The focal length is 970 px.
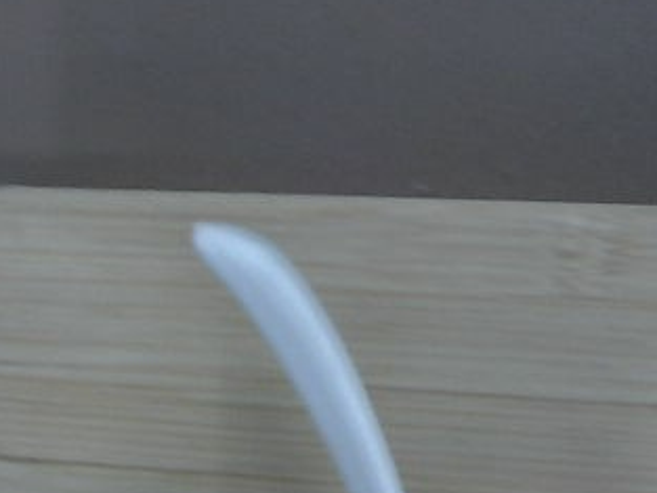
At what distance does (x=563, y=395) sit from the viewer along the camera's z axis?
8.43 inches

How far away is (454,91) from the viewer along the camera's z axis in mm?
228

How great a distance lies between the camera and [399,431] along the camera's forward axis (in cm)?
22.1

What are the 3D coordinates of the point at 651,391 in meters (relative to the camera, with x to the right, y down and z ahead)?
(0.069, 0.031, 0.211)

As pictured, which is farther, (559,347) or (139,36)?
(139,36)

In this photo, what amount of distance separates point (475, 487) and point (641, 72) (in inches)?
3.97

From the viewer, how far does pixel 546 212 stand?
0.21 m

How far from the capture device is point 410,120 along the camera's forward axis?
0.23 meters

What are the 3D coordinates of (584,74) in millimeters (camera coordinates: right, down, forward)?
(59, -40, 222)

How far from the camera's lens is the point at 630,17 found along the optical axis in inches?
8.63

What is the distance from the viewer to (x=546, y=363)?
0.702 ft

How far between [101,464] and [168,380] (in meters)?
0.03

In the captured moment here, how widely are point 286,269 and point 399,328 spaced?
2.8 centimetres

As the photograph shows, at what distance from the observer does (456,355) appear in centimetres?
21.7

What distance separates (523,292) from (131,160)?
10.1 centimetres

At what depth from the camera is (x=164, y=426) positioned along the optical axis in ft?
0.75

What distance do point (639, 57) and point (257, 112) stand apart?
0.09 m

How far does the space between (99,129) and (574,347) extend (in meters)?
0.12

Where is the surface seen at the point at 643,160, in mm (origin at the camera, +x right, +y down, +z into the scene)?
(73, -20, 223)

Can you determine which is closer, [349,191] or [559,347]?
[559,347]
